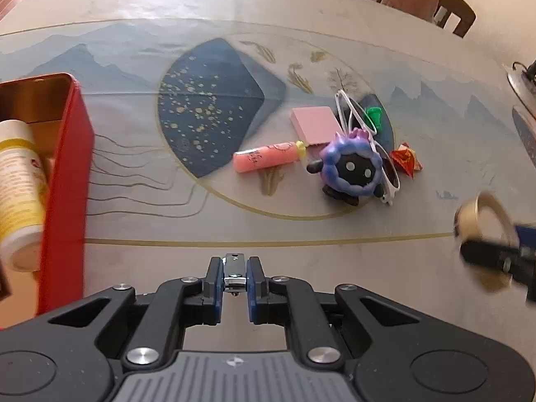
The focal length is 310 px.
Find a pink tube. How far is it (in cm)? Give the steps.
Location: (282, 153)
Endpoints: (232, 163), (305, 148)
Size in pixels = √((305 - 232)² + (163 - 148)²) = 75 px
True size ≈ 6.2 cm
Distance from the camera = focal length × true size / size in pixels = 310 × 6.2 / 75 = 25.6 cm
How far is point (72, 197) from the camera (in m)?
0.185
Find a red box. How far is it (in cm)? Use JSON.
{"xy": [50, 102], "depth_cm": 21.5}
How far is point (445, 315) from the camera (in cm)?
20.7
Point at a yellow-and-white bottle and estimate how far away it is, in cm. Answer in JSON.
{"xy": [13, 166], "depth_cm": 16.7}
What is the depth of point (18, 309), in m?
0.168
